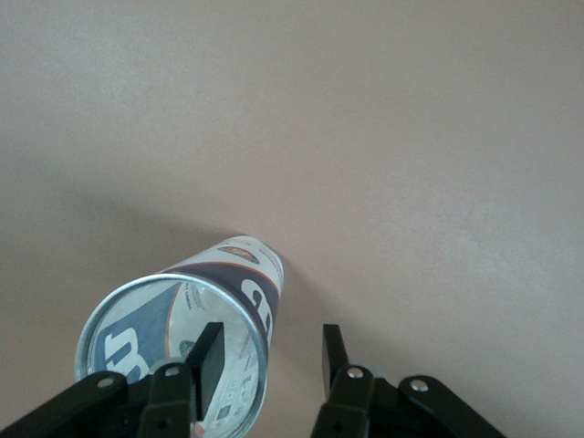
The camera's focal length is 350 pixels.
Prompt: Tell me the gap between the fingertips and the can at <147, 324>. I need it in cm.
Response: 7.0 cm

